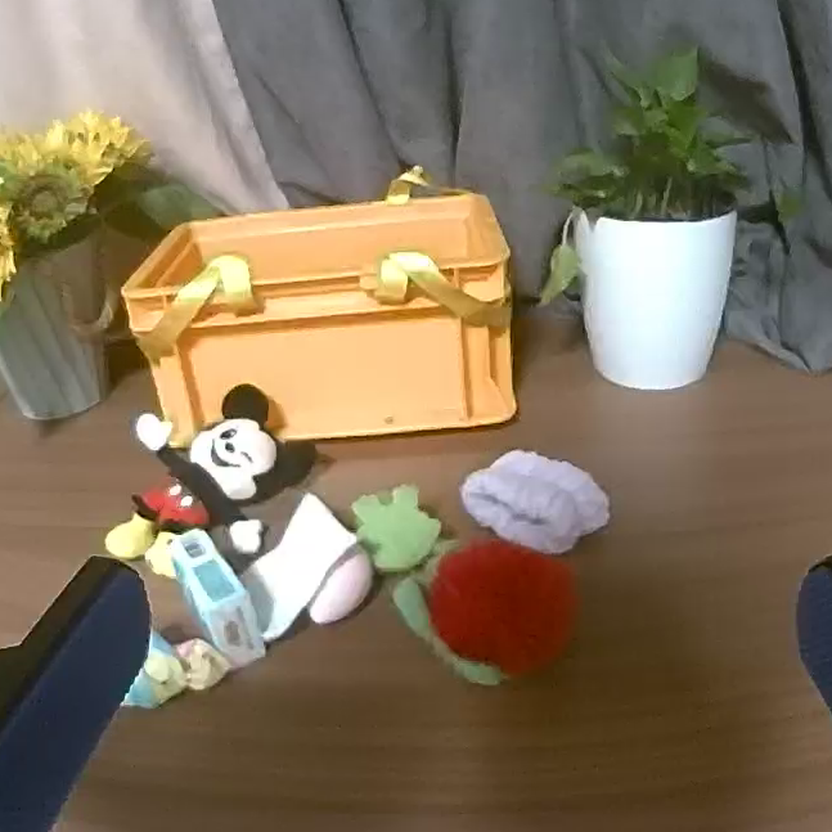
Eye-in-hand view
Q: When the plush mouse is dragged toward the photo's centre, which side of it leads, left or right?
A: right
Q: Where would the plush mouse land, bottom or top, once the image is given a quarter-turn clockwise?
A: top
